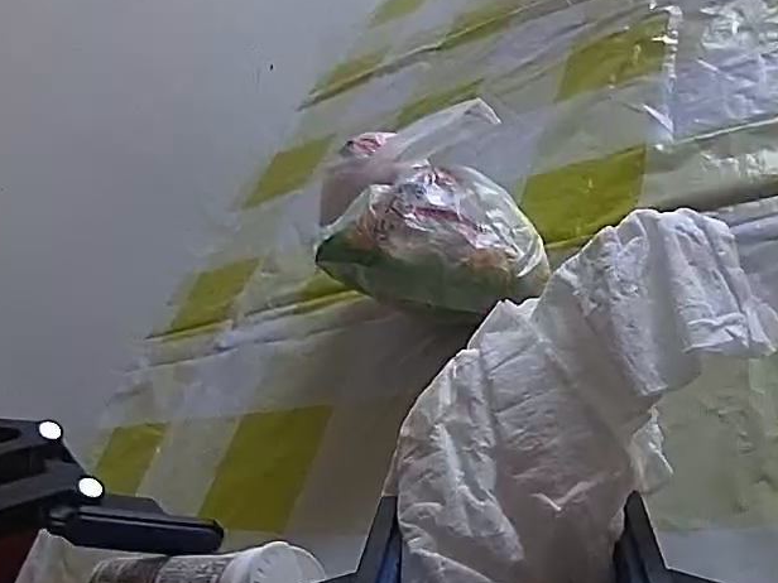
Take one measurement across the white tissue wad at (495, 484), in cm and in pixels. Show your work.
Actual span ≈ 3.5 cm
Endpoints: (401, 430), (610, 550)
Apparent span = √((610 - 401)² + (550 - 430)²) = 241 px
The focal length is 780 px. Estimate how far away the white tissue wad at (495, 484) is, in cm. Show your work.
Depth = focal length · actual span / apparent span = 780 · 3.5 / 241 = 11.3 cm
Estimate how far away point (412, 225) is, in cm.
24.9
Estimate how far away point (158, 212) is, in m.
0.655
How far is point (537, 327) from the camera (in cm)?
11.2
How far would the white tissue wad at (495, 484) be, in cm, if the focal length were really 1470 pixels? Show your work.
Depth = focal length · actual span / apparent span = 1470 · 3.5 / 241 = 21.3 cm
